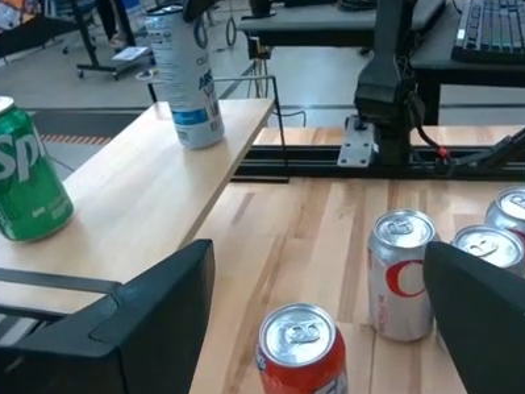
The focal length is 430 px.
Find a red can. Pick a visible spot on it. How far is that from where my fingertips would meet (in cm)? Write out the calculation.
Where the fingertips would meet: at (321, 259), depth ≈ 11.0 cm
Red can: at (301, 343), depth ≈ 29.5 cm
Ahead = object depth - fingertip depth = 29.5 - 11.0 = 18.5 cm
Right of the fingertips ≈ 0.4 cm
Down from the fingertips ≈ 9.1 cm
Total distance = √(ahead² + right² + down²) = √(18.5² + 0.4² + 9.1²) = 20.6 cm
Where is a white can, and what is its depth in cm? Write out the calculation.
Location: (176, 36)
Edge pixels: (170, 5), (204, 146)
Span in pixels = √((204 - 170)² + (146 - 5)²) = 145 px
Actual span ≈ 15.8 cm
Depth = focal length · actual span / span in pixels = 430 · 15.8 / 145 = 46.9 cm
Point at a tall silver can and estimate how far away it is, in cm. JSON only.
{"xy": [404, 227], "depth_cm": 38.2}
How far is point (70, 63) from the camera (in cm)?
471.8
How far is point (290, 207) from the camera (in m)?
0.639
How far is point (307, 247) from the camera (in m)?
0.560
